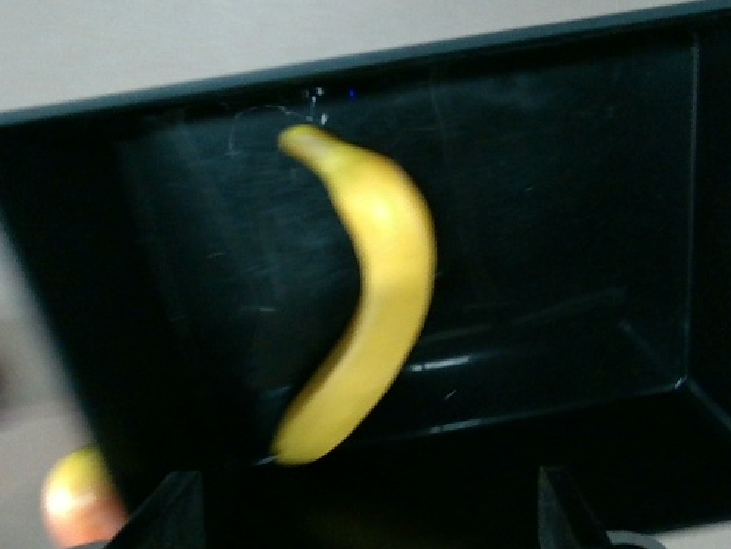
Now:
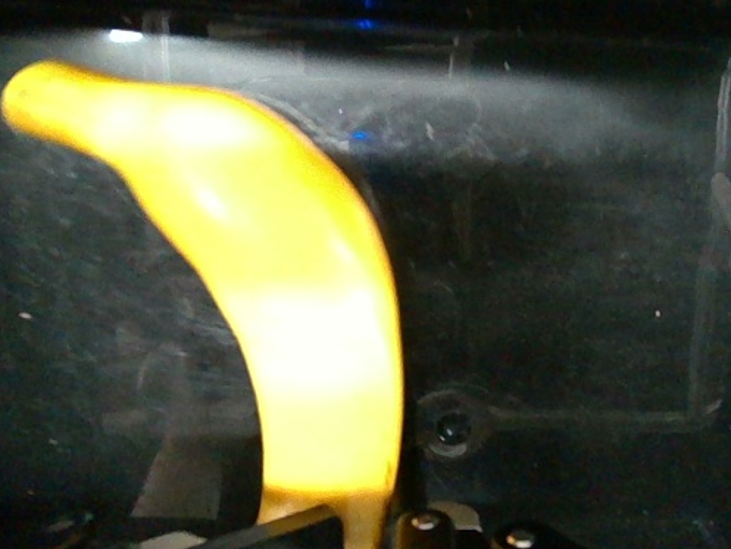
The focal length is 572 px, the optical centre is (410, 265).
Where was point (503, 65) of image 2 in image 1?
[421, 80]
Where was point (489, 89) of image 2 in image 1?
[417, 93]
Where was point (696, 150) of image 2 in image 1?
[527, 100]
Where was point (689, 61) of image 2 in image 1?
[512, 57]
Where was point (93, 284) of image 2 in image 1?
[246, 229]
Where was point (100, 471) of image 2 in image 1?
[265, 326]
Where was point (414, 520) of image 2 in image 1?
on the gripper
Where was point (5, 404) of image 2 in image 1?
[213, 299]
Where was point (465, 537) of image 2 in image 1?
on the gripper
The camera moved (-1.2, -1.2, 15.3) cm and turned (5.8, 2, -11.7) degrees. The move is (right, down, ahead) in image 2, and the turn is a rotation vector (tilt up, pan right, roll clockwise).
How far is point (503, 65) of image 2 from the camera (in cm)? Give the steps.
Same point in image 1: (421, 80)
Lens distortion: small
With the camera's turn undone = (421, 80) rotated by (-5.8, -2, 11.7) degrees = (432, 146)
Disparity in y = 146 - 65 = 81 px
Pixels from centre = 146 - 265 = -119 px
Depth = (focal length · move down - pixels from centre · move ahead) / disparity = (572 · (-1.2) - (-119) · 15.3) / 81 = (-686.4 - (-1820.7)) / 81 = 1134.3 / 81 = 14.0 cm
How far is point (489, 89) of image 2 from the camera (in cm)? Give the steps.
Same point in image 1: (417, 93)
Lens distortion: small
With the camera's turn undone = (417, 93) rotated by (-5.8, -2, 11.7) degrees = (425, 157)
Disparity in y = 157 - 89 = 68 px
Pixels from centre = 157 - 265 = -108 px
Depth = (focal length · move down - pixels from centre · move ahead) / disparity = (572 · (-1.2) - (-108) · 15.3) / 68 = (-686.4 - (-1652.4)) / 68 = 966 / 68 = 14.2 cm
